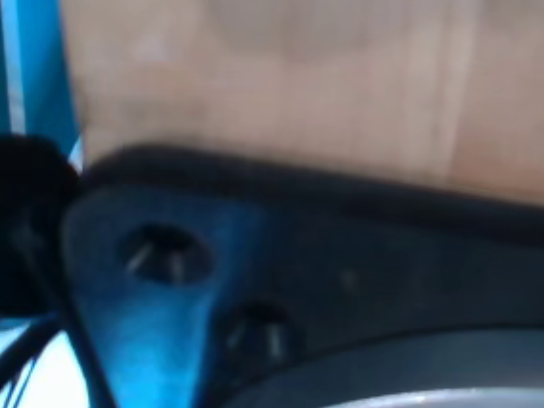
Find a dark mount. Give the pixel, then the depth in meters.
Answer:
(387, 271), 0.141 meters

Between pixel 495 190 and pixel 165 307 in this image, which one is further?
pixel 165 307

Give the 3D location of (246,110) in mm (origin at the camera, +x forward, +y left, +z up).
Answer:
(134, 3, 11)

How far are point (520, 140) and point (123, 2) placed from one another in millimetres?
46

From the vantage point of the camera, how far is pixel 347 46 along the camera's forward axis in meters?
0.124

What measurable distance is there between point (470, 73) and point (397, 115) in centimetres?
1.1

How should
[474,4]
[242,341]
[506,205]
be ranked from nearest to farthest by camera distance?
[474,4]
[506,205]
[242,341]

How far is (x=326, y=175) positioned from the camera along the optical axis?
13.9 cm

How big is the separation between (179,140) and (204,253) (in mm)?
15

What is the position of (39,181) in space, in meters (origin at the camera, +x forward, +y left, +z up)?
(0.160, 0.031, 0.003)

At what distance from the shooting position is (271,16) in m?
0.123

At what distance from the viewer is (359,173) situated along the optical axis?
5.42 inches

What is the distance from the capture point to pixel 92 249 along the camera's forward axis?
0.493 ft

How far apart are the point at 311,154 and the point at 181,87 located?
0.67 inches

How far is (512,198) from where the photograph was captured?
0.136 metres

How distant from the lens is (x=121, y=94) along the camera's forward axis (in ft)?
0.446

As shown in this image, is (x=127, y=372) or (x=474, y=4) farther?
(x=127, y=372)

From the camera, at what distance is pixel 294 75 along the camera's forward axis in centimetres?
12.8
